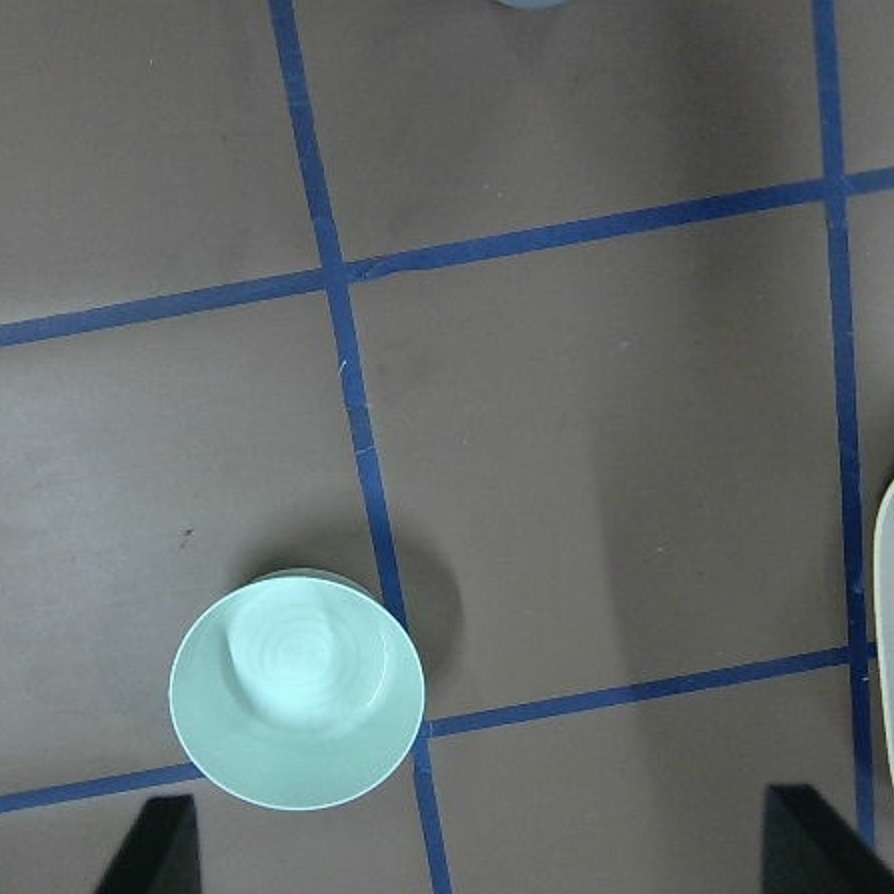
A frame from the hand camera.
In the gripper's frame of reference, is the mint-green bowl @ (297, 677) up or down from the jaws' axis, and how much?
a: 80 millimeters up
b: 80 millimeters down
b
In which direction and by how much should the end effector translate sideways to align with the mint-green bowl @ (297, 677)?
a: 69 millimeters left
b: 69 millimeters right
a
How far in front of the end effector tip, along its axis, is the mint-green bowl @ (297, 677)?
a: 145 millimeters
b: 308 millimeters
b
